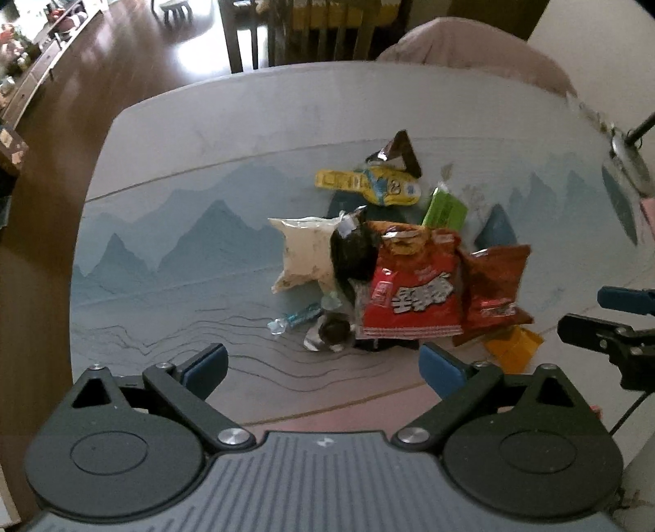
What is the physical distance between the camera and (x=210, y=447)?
58 mm

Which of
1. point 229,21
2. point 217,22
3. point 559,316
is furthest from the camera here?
point 217,22

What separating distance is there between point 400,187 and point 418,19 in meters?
2.02

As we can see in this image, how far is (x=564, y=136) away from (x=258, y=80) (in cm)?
59.8

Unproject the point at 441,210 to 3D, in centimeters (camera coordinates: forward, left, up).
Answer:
(32.0, -13.0, 7.1)

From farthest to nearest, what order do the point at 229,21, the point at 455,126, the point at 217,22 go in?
the point at 217,22, the point at 229,21, the point at 455,126

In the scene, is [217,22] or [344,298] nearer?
[344,298]

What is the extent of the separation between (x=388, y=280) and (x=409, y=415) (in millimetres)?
137

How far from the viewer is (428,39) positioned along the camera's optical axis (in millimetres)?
558

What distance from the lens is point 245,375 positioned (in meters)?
0.27

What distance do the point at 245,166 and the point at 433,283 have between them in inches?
9.76

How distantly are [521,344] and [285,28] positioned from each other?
77.83 inches

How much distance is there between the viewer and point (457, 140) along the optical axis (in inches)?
15.17

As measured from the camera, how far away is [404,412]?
271 mm

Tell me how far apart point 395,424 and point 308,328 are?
128mm

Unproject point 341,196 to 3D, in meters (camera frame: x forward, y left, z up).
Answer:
(0.338, -0.019, 0.087)

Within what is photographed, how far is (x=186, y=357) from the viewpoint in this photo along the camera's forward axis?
0.27m

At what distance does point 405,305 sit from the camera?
261mm

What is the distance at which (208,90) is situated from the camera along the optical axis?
384mm

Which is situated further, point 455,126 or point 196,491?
point 455,126

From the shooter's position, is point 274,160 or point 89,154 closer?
point 274,160

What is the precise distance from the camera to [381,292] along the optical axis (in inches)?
10.10

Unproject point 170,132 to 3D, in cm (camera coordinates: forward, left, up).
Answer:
(35.4, 21.4, 19.6)
